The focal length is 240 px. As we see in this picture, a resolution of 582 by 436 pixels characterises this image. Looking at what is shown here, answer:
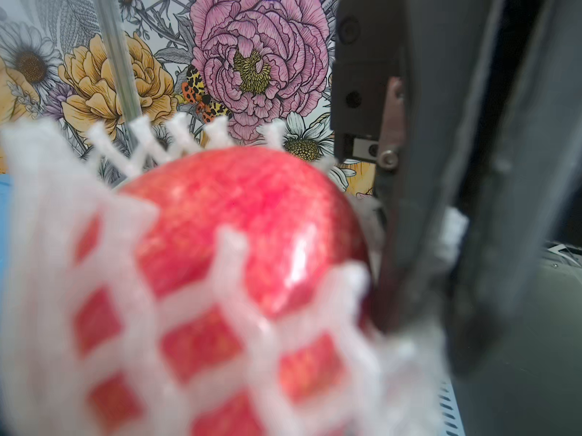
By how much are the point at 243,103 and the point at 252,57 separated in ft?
0.343

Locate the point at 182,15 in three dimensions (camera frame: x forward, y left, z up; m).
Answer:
(0.535, 0.253, 0.444)

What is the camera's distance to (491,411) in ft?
1.388

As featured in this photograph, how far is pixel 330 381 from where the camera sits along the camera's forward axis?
67mm

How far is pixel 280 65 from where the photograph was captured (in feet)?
1.857

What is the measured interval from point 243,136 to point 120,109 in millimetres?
379

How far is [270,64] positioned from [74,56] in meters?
0.454

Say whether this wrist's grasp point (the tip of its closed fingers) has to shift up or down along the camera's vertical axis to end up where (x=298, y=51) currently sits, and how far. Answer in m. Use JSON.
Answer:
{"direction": "up", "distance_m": 0.397}

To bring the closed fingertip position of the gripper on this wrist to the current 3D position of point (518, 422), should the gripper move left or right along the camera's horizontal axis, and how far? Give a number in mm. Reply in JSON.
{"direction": "right", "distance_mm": 348}

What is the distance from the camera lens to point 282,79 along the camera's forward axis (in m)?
0.583

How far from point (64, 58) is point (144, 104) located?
0.694ft

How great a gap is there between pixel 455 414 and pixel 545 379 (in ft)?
0.641

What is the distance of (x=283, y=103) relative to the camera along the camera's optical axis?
0.616 metres

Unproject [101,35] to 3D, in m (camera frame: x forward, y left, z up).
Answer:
(0.555, 0.479, 0.432)

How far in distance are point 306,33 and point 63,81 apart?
0.555 meters

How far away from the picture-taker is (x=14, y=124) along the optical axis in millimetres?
420

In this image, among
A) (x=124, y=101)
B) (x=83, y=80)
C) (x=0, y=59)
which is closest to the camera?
(x=0, y=59)

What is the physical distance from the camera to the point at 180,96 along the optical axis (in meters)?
0.651

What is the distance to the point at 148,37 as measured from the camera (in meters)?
0.574

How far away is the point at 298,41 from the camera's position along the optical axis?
0.533 m

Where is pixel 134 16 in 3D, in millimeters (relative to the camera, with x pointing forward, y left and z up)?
(549, 385, 466)

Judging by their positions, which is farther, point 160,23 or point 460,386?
point 160,23

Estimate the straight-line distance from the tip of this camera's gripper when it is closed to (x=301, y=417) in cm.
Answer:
3.7

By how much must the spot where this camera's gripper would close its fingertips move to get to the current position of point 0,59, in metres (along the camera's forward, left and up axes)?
(0.283, 0.516, 0.318)

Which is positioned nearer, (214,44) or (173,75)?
(214,44)

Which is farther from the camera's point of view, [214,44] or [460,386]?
[214,44]

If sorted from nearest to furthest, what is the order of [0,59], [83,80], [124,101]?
[0,59]
[83,80]
[124,101]
